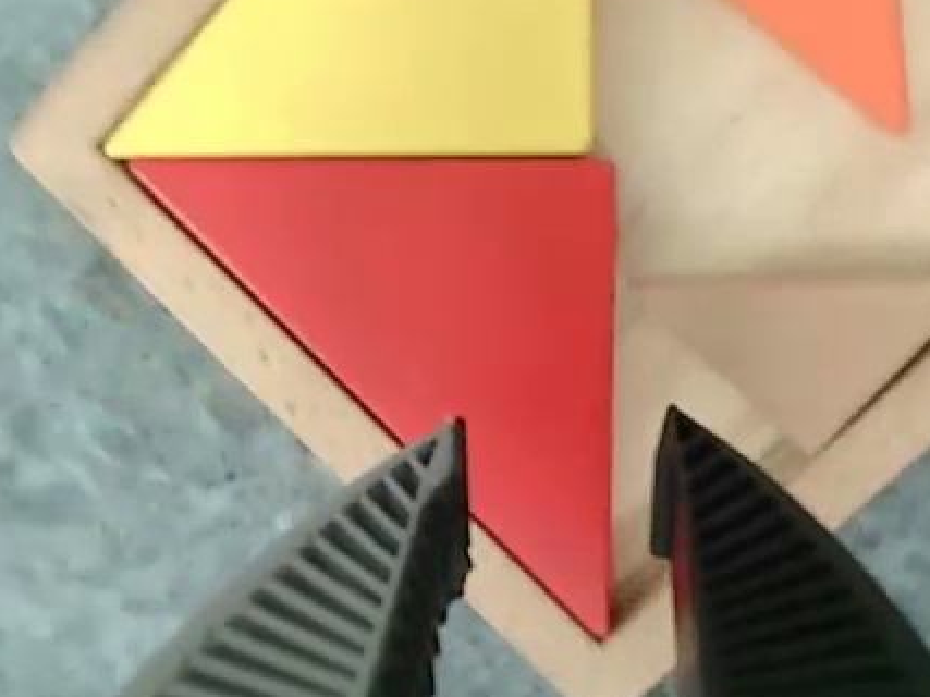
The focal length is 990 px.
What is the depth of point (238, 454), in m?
0.15
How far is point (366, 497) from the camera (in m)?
0.10
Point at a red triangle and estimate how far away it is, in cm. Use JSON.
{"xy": [449, 284], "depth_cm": 13.2}
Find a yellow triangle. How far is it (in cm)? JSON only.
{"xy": [414, 18], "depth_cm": 12.4}
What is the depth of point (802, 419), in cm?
13.4
